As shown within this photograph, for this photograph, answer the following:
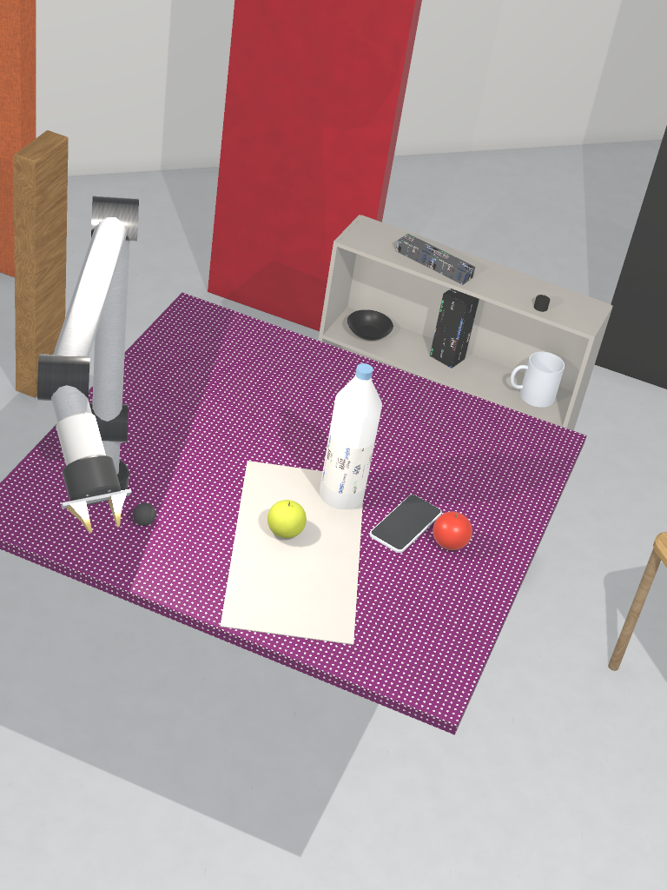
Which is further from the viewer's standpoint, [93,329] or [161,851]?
[161,851]

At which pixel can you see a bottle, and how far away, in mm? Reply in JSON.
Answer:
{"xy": [351, 441], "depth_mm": 2667}

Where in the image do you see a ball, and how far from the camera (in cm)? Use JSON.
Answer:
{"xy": [144, 514], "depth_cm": 264.3}

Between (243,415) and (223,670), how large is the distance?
2.811 feet

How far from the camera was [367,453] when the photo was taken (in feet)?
8.862

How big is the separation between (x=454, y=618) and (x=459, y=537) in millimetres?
170

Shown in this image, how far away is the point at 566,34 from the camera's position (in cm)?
558.7

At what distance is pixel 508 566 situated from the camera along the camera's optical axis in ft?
8.925

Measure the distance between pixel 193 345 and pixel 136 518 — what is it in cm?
59.1

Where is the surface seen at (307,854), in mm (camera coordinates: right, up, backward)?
(-57, -908, -3173)

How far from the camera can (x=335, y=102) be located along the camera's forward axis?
13.760 ft

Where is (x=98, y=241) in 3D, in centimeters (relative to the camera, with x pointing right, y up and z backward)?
(-38.4, 33.3, -233.9)

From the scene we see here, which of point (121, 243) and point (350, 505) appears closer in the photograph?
point (121, 243)

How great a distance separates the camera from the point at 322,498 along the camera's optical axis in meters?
2.787

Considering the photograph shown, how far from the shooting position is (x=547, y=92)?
573.7 centimetres

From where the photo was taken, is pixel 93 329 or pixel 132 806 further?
pixel 132 806

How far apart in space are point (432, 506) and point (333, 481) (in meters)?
0.211

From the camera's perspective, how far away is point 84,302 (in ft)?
7.413

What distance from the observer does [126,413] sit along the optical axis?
8.605ft
